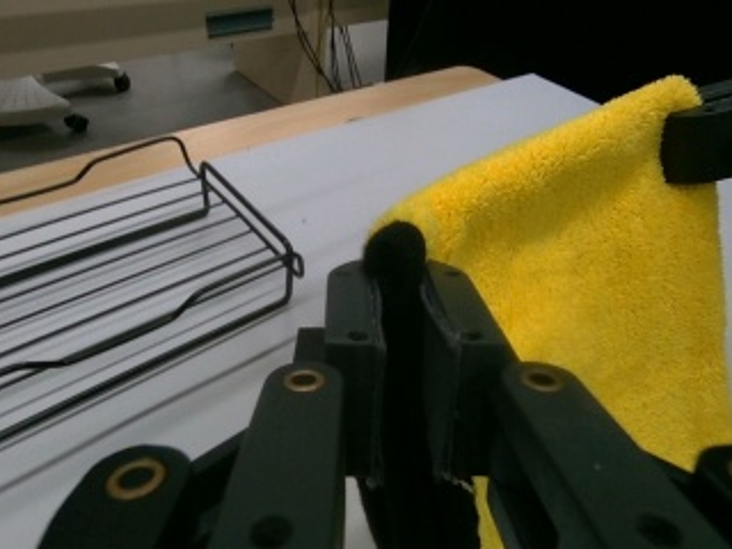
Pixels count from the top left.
i need the depth for the spot at (60, 126)
Don't use digits. one hundred fifty-nine centimetres
What's the range from the camera to the spot at (410, 179)? Don't use digits. forty-two centimetres
How far into the scene is the spot at (12, 140), counting from the camera? Don't use digits. one hundred fifty centimetres
Guess how far the spot at (321, 403) is from the lens. Don't use digits. seven centimetres
Find the distance between the spot at (321, 403) and the spot at (367, 200). Don't use digits. thirty-four centimetres
depth from camera for the spot at (120, 200)
Don't use digits. thirty-six centimetres
Estimate the distance from the camera to the spot at (680, 355). Don't use digits. seventeen centimetres
